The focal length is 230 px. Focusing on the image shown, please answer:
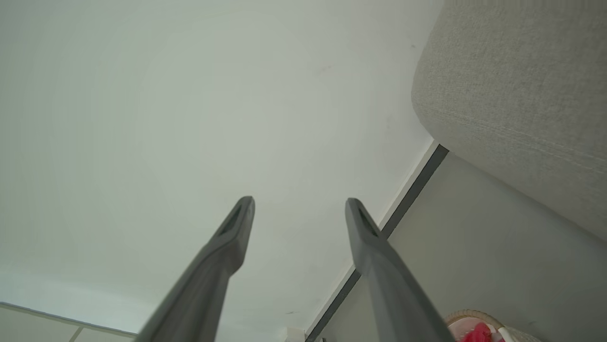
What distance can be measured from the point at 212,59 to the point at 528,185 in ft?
2.022

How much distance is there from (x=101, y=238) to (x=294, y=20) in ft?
2.901

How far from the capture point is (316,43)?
535mm

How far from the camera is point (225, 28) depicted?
1.673 feet

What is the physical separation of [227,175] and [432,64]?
1.828ft

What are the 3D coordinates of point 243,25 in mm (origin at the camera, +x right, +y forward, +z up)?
(-132, 509, 364)

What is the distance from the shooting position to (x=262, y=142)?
640 millimetres

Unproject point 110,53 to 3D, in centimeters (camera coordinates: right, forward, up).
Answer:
(-44.5, 51.6, 31.5)

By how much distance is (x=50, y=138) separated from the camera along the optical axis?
593mm

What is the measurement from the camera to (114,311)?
931 mm

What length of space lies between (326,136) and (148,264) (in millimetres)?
768

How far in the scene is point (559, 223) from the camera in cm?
38.7

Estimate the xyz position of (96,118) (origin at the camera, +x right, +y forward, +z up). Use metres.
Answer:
(-0.530, 0.581, 0.183)

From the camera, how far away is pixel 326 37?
1.738ft

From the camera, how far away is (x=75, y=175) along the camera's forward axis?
0.649 meters

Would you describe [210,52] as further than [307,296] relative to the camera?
No

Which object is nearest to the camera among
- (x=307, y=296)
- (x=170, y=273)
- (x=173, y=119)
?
(x=173, y=119)

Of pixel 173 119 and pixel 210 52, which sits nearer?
pixel 210 52

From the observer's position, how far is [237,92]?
1.892 feet

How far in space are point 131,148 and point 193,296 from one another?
2.385ft

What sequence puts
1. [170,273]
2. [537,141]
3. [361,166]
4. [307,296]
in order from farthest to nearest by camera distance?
[307,296]
[170,273]
[361,166]
[537,141]

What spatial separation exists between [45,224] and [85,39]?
0.609 meters

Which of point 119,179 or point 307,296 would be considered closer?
point 119,179
